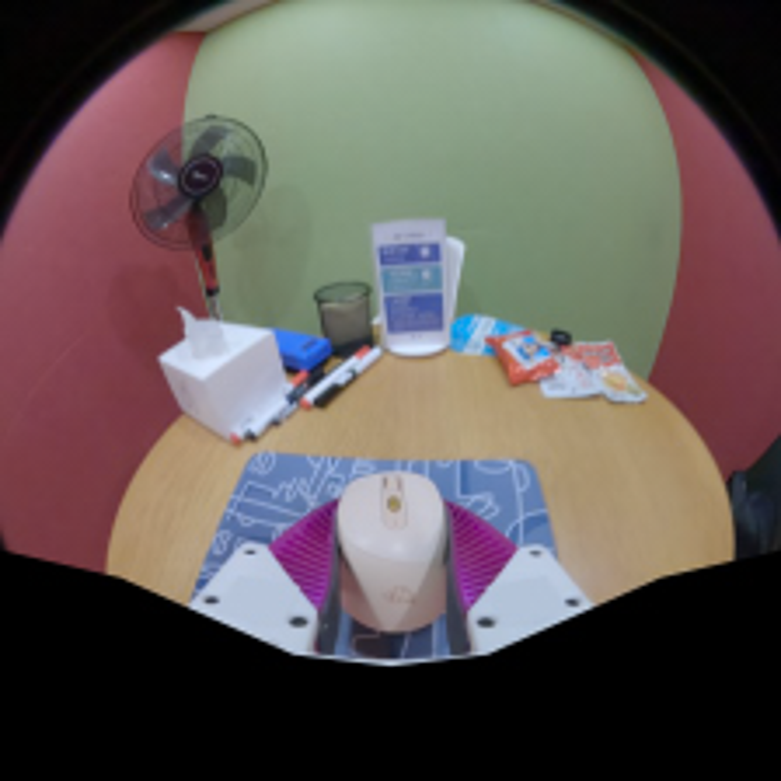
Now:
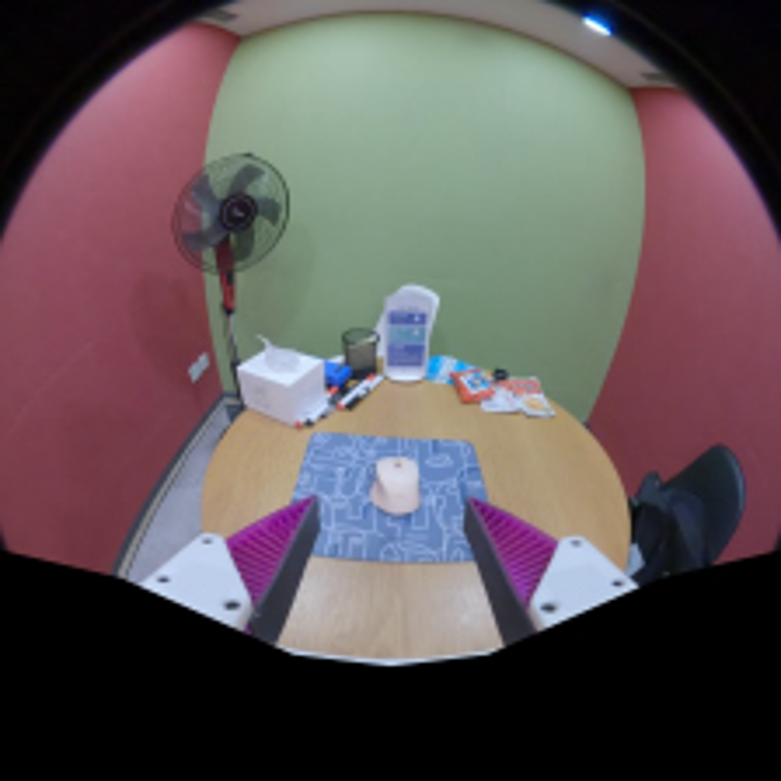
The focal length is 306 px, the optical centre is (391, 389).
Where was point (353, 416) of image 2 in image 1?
[325, 419]
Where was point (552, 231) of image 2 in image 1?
[588, 171]
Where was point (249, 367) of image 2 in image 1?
[172, 356]
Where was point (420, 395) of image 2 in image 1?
[440, 376]
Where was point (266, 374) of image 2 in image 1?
[185, 364]
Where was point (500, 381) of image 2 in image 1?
[563, 348]
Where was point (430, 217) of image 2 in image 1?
[443, 158]
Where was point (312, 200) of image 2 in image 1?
[300, 156]
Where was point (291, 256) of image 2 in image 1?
[284, 222]
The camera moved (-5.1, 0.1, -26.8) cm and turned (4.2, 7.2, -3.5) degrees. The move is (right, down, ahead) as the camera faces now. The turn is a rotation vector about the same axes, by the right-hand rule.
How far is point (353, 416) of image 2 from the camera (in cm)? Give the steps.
In image 1: (325, 419)
Lens distortion: small
Corrected for the turn = (325, 419) rotated by (-4.2, -7.2, 3.5) degrees = (280, 438)
Parallax in x = 280 − 353 = -73 px
Pixels from centre = 280 − 391 = -111 px
Depth = (focal length × move right − pixels from centre × move ahead) ÷ parallax = (306 × (-5.1) − (-111) × (-26.8)) ÷ (-73) = (-1560.6 − 2974.8) ÷ (-73) = -4535.4 ÷ (-73) = 62.1 cm
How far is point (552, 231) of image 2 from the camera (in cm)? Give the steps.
In image 1: (588, 171)
Lens distortion: too large to triangulate
Depth ≈ 118.5 cm
